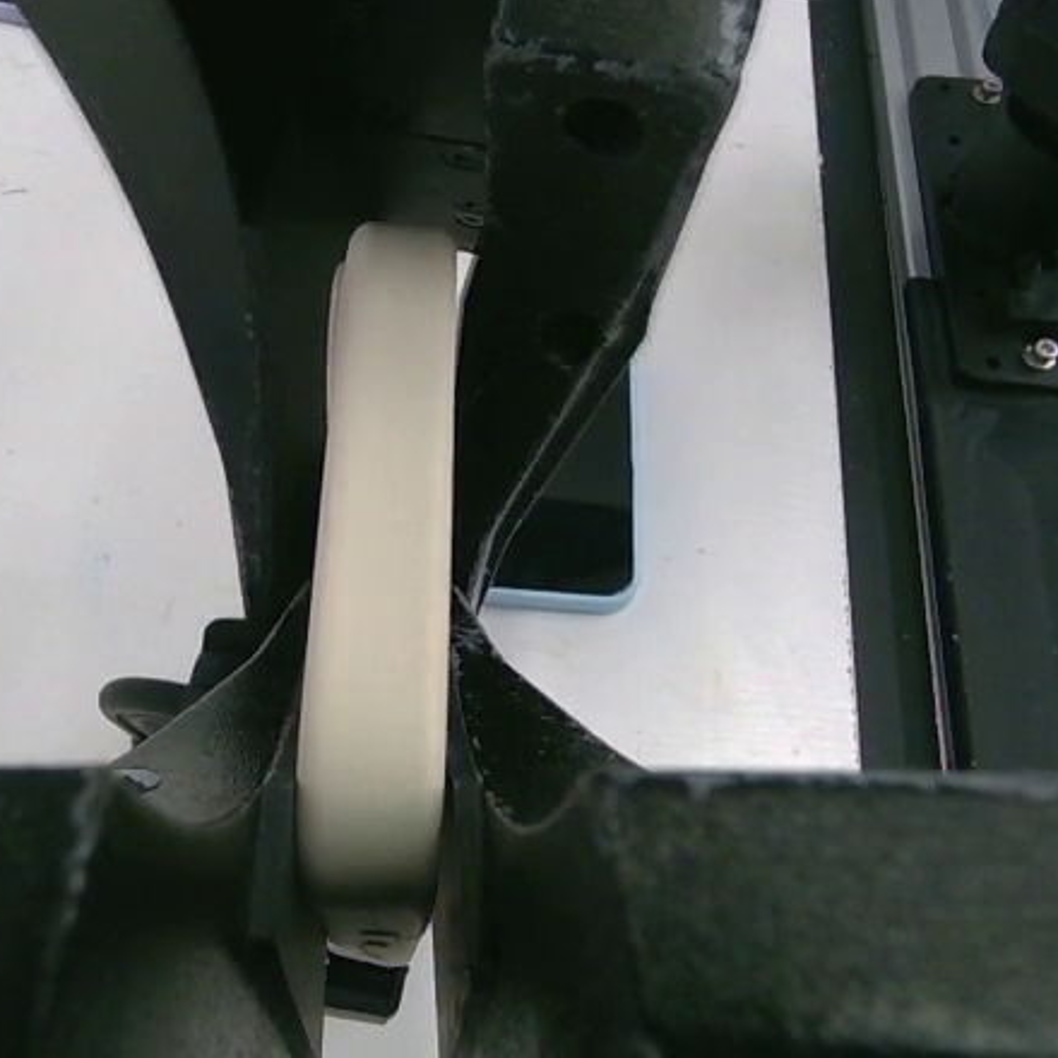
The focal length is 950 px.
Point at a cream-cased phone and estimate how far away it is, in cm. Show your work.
Location: (383, 626)
Opposite edges: (312, 599), (446, 608)
Size in the image = √((446 - 312)² + (608 - 599)²) = 134 px
Physical size ≈ 1.3 cm
Distance = focal length × physical size / size in the image = 950 × 1.3 / 134 = 9.2 cm
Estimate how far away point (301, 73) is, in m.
0.11
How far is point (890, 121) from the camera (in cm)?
49.8
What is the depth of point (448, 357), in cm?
10.0
